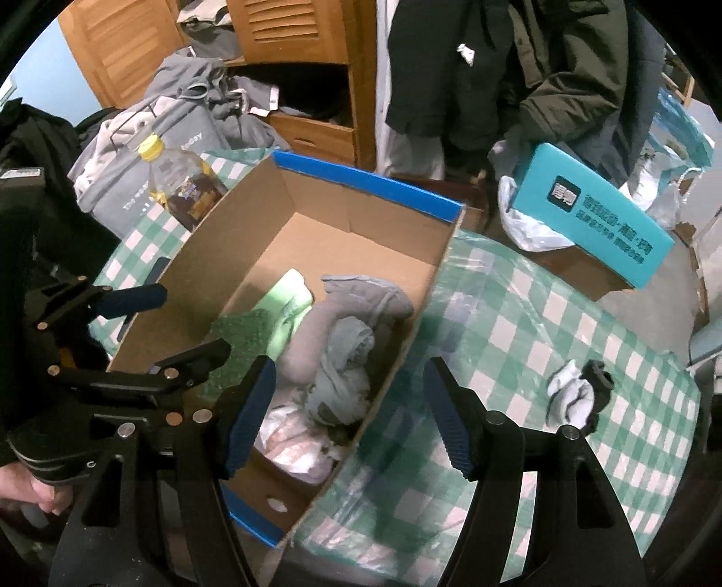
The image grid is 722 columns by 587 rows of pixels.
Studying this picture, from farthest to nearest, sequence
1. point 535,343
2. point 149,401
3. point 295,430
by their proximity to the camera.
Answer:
point 535,343 → point 295,430 → point 149,401

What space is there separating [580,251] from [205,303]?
1.987 ft

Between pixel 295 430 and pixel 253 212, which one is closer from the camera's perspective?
pixel 295 430

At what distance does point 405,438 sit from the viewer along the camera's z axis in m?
0.238

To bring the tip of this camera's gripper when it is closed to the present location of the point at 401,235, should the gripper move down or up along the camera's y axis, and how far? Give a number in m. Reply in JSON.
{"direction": "up", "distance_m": 0.100}

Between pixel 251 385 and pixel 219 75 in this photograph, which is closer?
pixel 251 385

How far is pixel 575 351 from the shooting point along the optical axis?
0.257 meters

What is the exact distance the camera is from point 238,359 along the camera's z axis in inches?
10.98

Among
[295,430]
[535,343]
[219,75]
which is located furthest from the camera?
[219,75]

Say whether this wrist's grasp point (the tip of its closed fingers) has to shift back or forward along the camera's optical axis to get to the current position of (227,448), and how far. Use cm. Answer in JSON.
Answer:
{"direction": "back", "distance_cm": 6.5}

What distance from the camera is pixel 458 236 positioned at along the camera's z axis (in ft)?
1.059

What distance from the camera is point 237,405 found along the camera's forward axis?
0.263ft

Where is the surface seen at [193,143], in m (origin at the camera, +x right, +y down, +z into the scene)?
(-0.334, -0.319, 0.467)

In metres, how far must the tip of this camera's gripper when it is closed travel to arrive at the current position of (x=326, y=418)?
0.088

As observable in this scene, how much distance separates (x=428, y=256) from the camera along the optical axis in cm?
30.7

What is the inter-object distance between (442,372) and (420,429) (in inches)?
6.98

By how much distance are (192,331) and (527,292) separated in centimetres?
40.3

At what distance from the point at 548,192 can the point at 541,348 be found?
26.5 centimetres

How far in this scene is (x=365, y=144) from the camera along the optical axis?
2.432ft

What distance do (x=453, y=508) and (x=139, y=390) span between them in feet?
0.952

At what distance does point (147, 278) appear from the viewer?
14.31 inches

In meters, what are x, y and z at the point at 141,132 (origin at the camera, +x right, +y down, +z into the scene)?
(-0.402, -0.307, 0.356)

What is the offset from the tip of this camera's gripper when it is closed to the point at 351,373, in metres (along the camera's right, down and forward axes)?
(0.001, 0.026, 0.079)

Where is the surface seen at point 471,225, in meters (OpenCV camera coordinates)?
(0.304, -0.168, 0.634)

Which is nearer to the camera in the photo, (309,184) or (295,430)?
(295,430)

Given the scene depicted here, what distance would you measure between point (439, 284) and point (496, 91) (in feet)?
1.190

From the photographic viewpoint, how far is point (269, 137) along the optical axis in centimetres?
79.6
